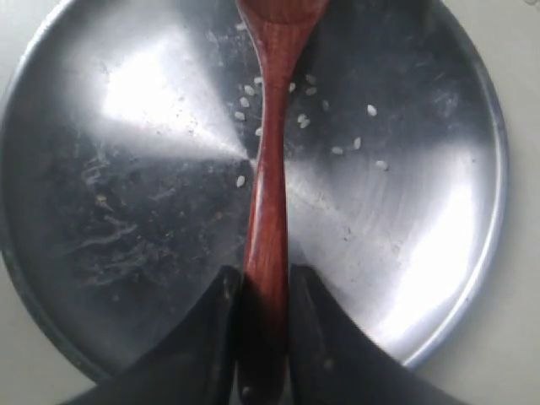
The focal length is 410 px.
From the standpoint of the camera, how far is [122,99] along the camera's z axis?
0.181 m

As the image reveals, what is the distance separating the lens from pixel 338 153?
6.93 inches

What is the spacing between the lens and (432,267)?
16.5 centimetres

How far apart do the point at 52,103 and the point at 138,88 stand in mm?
36

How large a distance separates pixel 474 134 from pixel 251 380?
0.132 m

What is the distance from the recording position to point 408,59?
0.178 meters

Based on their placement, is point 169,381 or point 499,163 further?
point 499,163

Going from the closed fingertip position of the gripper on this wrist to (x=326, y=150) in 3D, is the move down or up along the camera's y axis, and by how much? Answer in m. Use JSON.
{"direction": "up", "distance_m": 0.046}

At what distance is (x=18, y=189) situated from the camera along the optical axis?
17.0 centimetres

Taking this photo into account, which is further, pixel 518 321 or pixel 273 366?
pixel 518 321

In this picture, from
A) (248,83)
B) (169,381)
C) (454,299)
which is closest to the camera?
(169,381)

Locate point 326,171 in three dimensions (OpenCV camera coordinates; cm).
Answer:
(2.5, -0.5, 17.5)

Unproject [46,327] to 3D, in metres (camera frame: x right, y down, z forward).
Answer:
(-0.085, 0.055, 0.161)

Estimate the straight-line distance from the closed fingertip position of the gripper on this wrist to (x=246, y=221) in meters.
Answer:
0.055

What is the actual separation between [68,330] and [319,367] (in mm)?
128

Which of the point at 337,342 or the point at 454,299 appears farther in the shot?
the point at 454,299

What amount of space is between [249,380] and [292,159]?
0.099 m

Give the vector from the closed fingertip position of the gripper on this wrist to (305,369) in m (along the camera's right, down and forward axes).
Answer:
(0.008, 0.005, -0.037)

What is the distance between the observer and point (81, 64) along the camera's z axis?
0.591ft

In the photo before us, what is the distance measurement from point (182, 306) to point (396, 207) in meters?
0.096

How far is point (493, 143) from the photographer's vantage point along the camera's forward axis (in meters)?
0.167

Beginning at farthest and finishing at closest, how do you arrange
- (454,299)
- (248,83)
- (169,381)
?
(248,83) → (454,299) → (169,381)

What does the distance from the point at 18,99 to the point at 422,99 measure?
16.8cm

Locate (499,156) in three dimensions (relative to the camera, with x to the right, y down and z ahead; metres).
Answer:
(0.092, -0.011, 0.166)

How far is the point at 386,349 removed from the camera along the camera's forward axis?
159 millimetres

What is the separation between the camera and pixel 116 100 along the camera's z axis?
18.1cm

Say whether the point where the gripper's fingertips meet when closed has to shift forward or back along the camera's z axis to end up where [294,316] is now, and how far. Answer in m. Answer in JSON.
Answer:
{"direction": "back", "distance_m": 0.024}
